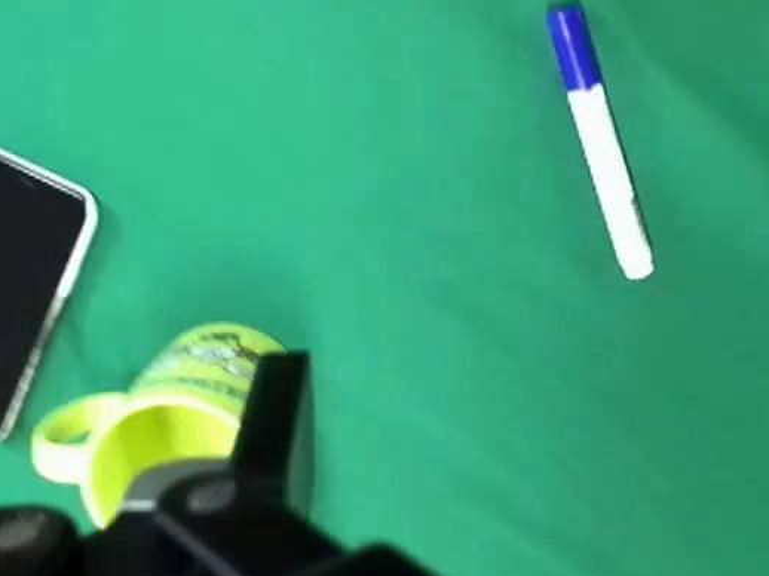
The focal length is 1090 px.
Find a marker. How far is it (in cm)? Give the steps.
Position in the image: (582, 80)
Edges: (561, 6), (639, 277)
Size in the image = sqrt((639 - 561)^2 + (277 - 6)^2) = 282 px
Physical size: about 13.1 cm
Depth = focal length * physical size / size in the image = 1090 * 13.1 / 282 = 50.6 cm
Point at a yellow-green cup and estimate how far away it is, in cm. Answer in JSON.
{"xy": [120, 434], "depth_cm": 50.1}
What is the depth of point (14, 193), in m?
0.533
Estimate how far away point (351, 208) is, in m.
0.526
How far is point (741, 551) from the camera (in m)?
0.564
